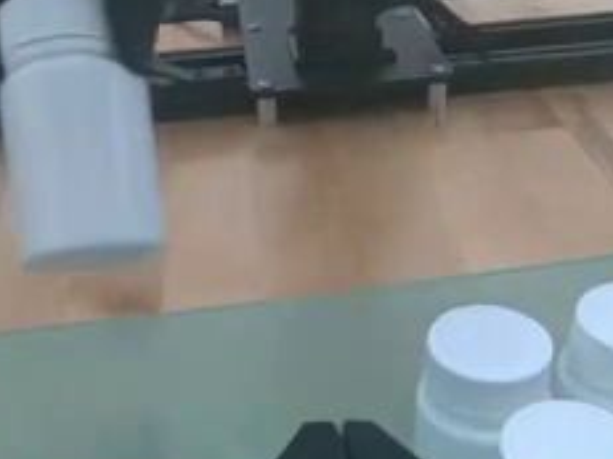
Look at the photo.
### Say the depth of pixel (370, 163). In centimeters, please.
Roughly 50.5 centimeters.

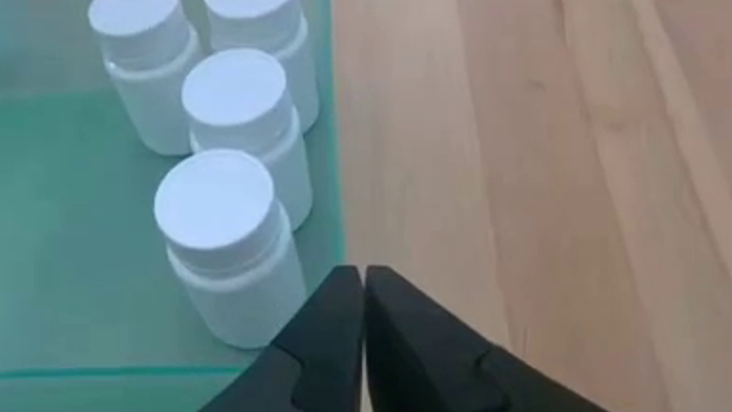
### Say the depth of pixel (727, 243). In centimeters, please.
Roughly 24.3 centimeters.

